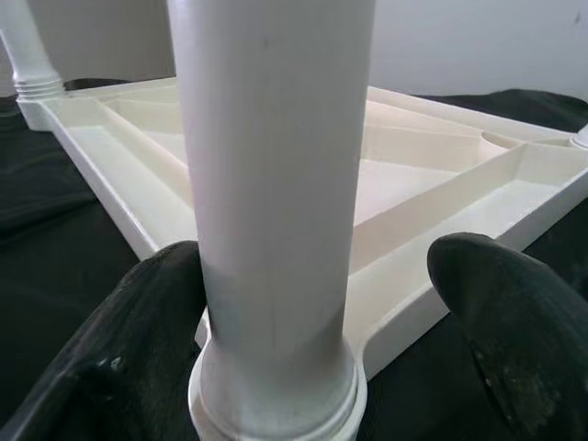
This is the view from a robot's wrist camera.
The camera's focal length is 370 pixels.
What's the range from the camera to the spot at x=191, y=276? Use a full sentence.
The range from the camera to the spot at x=191, y=276 is 78 millimeters.
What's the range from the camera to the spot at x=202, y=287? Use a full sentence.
The range from the camera to the spot at x=202, y=287 is 83 millimeters.
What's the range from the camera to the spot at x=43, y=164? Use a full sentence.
The range from the camera to the spot at x=43, y=164 is 332 millimeters.
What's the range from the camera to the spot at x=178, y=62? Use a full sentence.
The range from the camera to the spot at x=178, y=62 is 67 millimeters.
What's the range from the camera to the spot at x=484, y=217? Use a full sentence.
The range from the camera to the spot at x=484, y=217 is 219 millimeters.
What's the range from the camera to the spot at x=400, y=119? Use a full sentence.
The range from the camera to the spot at x=400, y=119 is 323 millimeters.
